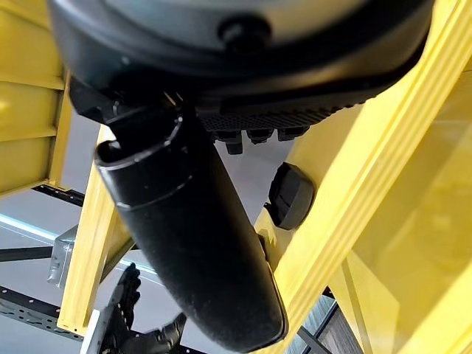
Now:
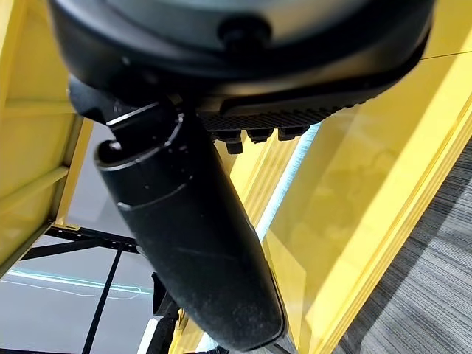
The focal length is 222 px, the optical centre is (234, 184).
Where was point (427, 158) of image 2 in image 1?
out of view
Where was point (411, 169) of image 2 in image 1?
out of view
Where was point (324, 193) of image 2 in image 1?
[427, 214]
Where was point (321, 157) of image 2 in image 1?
[423, 171]
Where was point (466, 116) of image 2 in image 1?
out of view
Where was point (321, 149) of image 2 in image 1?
[423, 162]
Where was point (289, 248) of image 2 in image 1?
[376, 272]
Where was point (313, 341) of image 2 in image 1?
out of view
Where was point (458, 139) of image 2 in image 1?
out of view
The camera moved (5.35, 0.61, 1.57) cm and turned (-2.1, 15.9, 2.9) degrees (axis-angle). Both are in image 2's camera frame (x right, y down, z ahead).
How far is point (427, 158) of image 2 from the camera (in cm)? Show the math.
In image 1: out of view, so can't triangulate
Depth by eye ≈ 46.9 cm
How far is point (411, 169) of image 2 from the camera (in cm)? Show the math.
In image 1: out of view, so can't triangulate
Depth by eye ≈ 48.9 cm
